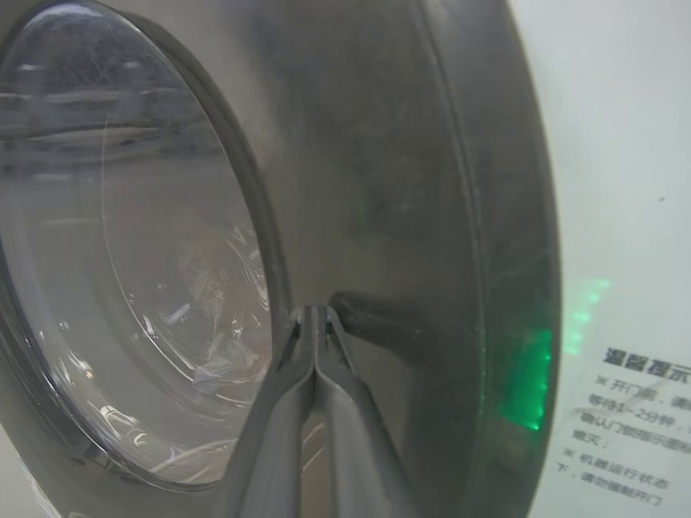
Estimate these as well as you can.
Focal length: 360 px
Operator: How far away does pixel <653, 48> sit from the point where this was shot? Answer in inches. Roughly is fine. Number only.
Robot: 3
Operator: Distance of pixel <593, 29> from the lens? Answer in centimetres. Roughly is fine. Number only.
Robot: 7
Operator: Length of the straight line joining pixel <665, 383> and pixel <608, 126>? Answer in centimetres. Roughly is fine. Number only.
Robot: 6
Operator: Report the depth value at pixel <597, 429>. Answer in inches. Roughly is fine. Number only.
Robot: 3
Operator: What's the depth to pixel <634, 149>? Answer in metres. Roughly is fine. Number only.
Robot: 0.07
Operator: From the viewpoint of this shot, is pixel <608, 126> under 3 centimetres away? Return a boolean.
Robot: False
